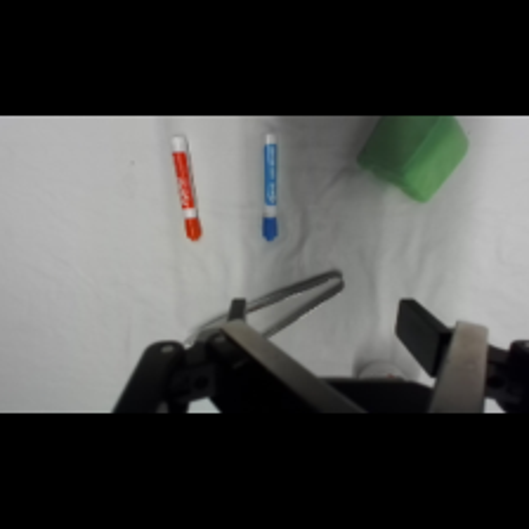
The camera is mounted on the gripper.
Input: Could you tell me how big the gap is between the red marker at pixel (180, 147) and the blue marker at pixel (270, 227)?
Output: around 8 cm
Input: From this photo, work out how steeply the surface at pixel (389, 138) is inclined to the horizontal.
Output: around 48 degrees
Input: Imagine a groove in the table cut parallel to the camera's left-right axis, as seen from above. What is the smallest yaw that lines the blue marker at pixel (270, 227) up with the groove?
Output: around 89 degrees
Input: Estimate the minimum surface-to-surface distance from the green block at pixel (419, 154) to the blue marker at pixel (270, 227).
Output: around 10 cm
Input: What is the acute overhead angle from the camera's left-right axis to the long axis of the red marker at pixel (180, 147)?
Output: around 84 degrees
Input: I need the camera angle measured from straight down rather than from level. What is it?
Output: around 17 degrees
